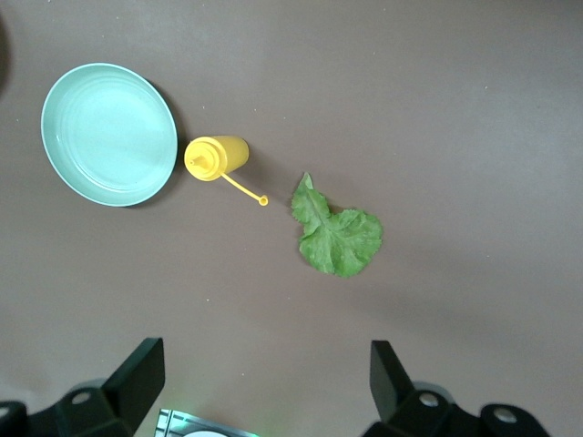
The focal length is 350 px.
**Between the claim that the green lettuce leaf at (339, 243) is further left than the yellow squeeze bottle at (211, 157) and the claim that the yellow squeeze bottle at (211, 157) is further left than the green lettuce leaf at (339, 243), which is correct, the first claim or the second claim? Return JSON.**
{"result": "the second claim"}

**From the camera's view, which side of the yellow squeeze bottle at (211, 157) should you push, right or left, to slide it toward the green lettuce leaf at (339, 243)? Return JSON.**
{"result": "left"}

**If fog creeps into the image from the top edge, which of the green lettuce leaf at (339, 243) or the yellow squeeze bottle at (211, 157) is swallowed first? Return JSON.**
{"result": "the yellow squeeze bottle"}

